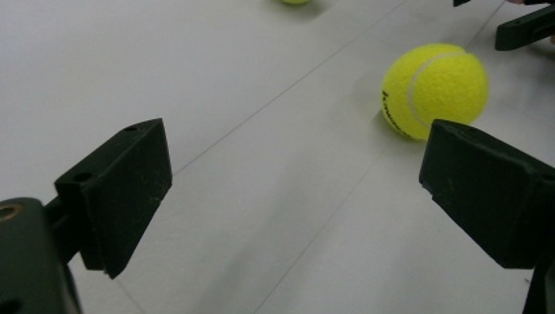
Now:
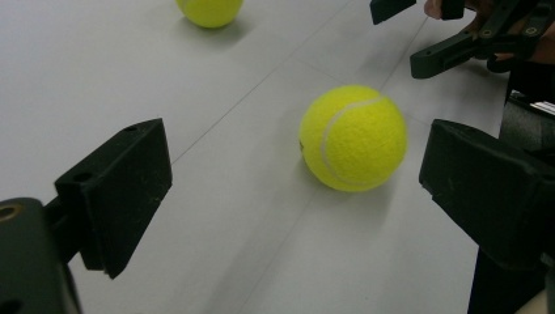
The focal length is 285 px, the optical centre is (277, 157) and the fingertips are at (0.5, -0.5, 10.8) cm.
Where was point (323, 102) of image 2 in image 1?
[411, 55]
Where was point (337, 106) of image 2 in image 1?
[425, 57]
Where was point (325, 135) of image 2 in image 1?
[413, 80]
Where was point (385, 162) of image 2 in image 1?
[468, 108]
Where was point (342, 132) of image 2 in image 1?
[430, 77]
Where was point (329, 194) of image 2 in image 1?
[403, 145]
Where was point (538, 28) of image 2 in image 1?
out of view
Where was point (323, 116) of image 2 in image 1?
[412, 65]
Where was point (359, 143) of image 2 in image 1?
[446, 87]
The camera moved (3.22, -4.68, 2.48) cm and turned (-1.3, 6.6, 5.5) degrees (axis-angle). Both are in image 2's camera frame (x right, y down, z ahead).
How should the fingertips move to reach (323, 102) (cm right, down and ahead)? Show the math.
In image 1: (411, 55)
Lens distortion: small
Corrected for the turn = (411, 55) rotated by (1.3, -6.6, -5.5) degrees = (364, 42)
Disparity in y = 42 − 102 = -60 px
Pixels from centre = 42 − 157 = -115 px
Depth = (focal length × move down − pixels from centre × move ahead) ÷ disparity = (285 × (-4.68) − (-115) × 2.48) ÷ (-60) = (-1333.8 − (-285.2)) ÷ (-60) = -1048.6 ÷ (-60) = 17.5 cm
Right of the camera = (x − centre x) × depth ÷ focal length = (323 − 277) × 17.5 ÷ 285 = 2.8 cm
Down from the camera = (y − centre y) × depth ÷ focal length = (102 − 157) × 17.5 ÷ 285 = -3.4 cm
From the fingertips = (right, down, depth) − fingertips = (2.8, -3.4, 17.5) − (0.5, -0.5, 10.8) = (2.3, -2.9, 6.7) cm
Between the fingers? no
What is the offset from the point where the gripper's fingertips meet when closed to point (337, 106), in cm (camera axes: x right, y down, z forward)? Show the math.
In image 1: (425, 57)
Lens distortion: small
Corrected for the turn = (425, 57) rotated by (1.3, -6.6, -5.5) degrees = (377, 43)
Disparity in y = 43 − 106 = -63 px
Pixels from centre = 43 − 157 = -114 px
Depth = (focal length × move down − pixels from centre × move ahead) ÷ disparity = (285 × (-4.68) − (-114) × 2.48) ÷ (-63) = (-1333.8 − (-282.72)) ÷ (-63) = -1051.08 ÷ (-63) = 16.7 cm
Right of the camera = (x − centre x) × depth ÷ focal length = (337 − 277) × 16.7 ÷ 285 = 3.5 cm
Down from the camera = (y − centre y) × depth ÷ focal length = (106 − 157) × 16.7 ÷ 285 = -3.0 cm
From the fingertips = (right, down, depth) − fingertips = (3.5, -3.0, 16.7) − (0.5, -0.5, 10.8) = (3.0, -2.5, 5.9) cm
Between the fingers? no
